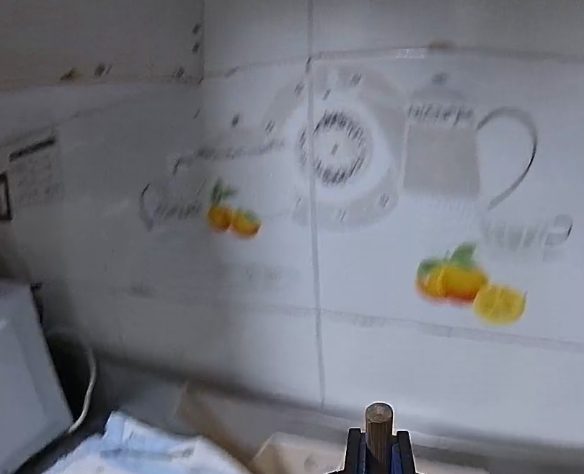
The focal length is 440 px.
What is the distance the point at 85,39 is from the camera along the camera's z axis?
0.311m

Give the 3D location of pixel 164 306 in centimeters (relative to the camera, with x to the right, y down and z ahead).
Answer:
(-16.5, 8.2, 54.7)

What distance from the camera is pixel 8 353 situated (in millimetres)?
526

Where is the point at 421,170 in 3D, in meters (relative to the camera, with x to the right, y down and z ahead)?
(0.106, -0.059, 0.362)

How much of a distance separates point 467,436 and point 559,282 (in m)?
0.186

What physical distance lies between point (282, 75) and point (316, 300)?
0.734 ft

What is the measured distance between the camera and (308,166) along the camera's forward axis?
41.1cm

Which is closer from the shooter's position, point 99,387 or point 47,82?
point 47,82

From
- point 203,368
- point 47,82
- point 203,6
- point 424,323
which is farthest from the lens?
point 203,368

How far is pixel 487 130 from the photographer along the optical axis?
32.8cm

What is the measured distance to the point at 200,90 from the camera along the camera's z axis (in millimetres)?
449

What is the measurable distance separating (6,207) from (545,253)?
32.91 inches

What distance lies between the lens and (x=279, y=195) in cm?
43.1

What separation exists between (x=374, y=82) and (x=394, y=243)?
14.4 cm

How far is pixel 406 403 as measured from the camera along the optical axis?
0.415m

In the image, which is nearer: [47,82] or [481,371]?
[47,82]

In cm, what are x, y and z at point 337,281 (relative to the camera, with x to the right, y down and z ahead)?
(4.3, 4.2, 42.2)

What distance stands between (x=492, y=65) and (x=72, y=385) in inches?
28.32

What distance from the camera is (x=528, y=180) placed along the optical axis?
320mm

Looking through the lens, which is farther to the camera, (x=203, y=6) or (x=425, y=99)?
(x=203, y=6)

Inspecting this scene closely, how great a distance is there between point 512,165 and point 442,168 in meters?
0.059

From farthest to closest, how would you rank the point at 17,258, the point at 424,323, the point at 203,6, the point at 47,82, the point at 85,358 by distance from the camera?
1. the point at 17,258
2. the point at 85,358
3. the point at 203,6
4. the point at 424,323
5. the point at 47,82

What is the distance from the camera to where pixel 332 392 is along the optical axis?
17.96 inches
